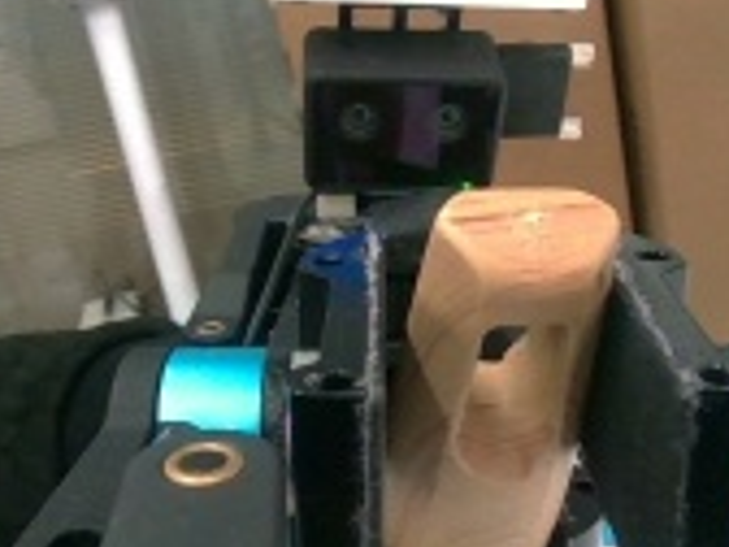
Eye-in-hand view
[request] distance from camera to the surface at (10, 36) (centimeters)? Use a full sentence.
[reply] In camera coordinates, the surface at (10, 36) has a depth of 247.3 centimeters.
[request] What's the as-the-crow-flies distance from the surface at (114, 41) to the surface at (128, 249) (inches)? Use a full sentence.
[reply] The direct distance between the surface at (114, 41) and the surface at (128, 249) works out to 28.2 inches.
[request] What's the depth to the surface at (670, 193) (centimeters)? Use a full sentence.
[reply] Measured from the camera, the surface at (670, 193) is 174.0 centimeters away.
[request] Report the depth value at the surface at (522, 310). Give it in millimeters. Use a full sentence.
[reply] Along the camera's viewing axis, the surface at (522, 310) is 89 millimeters out.
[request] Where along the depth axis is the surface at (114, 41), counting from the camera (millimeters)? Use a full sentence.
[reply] The distance from the camera to the surface at (114, 41) is 2049 millimeters.
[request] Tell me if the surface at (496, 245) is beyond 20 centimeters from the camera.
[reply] no
